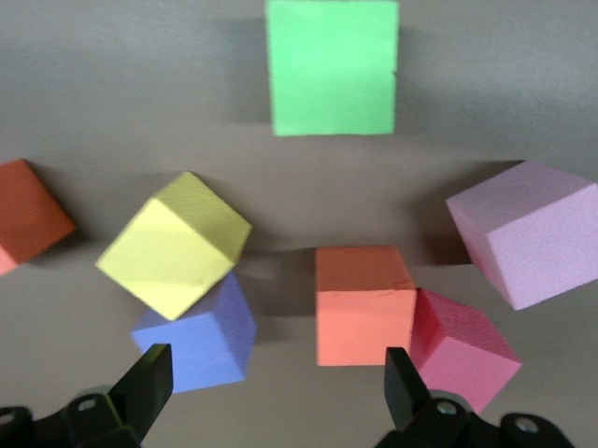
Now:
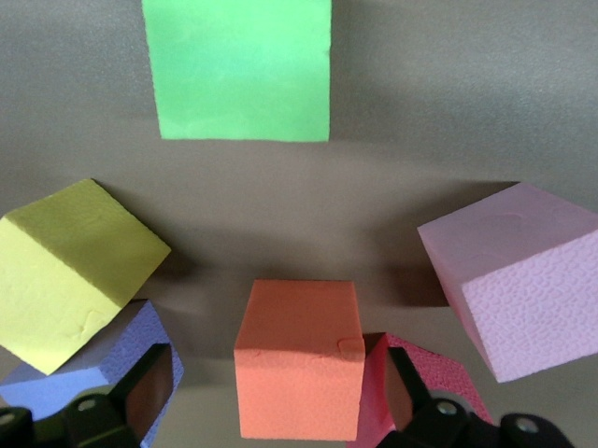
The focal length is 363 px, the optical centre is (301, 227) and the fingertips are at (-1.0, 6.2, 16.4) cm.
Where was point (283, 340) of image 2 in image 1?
[352, 285]
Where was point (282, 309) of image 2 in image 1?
[345, 266]
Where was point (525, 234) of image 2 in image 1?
[532, 196]
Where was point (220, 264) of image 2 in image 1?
[289, 236]
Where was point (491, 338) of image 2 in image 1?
[510, 274]
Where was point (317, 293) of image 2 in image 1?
[369, 254]
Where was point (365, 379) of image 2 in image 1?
[415, 313]
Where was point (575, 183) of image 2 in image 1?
[569, 159]
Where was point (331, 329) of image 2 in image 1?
[386, 276]
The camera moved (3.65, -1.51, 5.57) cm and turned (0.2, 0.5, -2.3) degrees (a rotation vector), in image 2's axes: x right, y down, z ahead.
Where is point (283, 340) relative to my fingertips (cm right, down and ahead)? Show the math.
Match in image 1: (352, 285)
Lens distortion: small
Without the rotation = (352, 285) rotated by (-0.2, -0.5, 2.3) degrees = (346, 288)
Parallax in x = 346 - 283 = 63 px
Pixels from centre = 346 - 301 = 45 px
Depth = (focal length * move right - pixels from centre * move ahead) / parallax = (363 * 3.65 - 45 * 5.57) / 63 = (1324.95 - 250.65) / 63 = 1074.3 / 63 = 17.1 cm
Right of the camera = (x - centre x) * depth / focal length = (283 - 301) * 17.1 / 363 = -0.8 cm
Down from the camera = (y - centre y) * depth / focal length = (340 - 227) * 17.1 / 363 = 5.3 cm
From the fingertips = (right, down, depth) - fingertips = (-0.8, 5.3, 17.1) - (-1.0, 6.2, 16.4) = (0.2, -0.9, 0.7) cm
Between the fingers? maybe
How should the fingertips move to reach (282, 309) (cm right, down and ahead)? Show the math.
Match in image 1: (345, 266)
Lens distortion: small
Without the rotation = (345, 266) rotated by (-0.2, -0.5, 2.3) degrees = (340, 269)
Parallax in x = 340 - 282 = 58 px
Pixels from centre = 340 - 301 = 39 px
Depth = (focal length * move right - pixels from centre * move ahead) / parallax = (363 * 3.65 - 39 * 5.57) / 58 = (1324.95 - 217.23) / 58 = 1107.72 / 58 = 19.1 cm
Right of the camera = (x - centre x) * depth / focal length = (282 - 301) * 19.1 / 363 = -1.0 cm
Down from the camera = (y - centre y) * depth / focal length = (309 - 227) * 19.1 / 363 = 4.3 cm
From the fingertips = (right, down, depth) - fingertips = (-1.0, 4.3, 19.1) - (-1.0, 6.2, 16.4) = (0.0, -1.9, 2.7) cm
Between the fingers? no
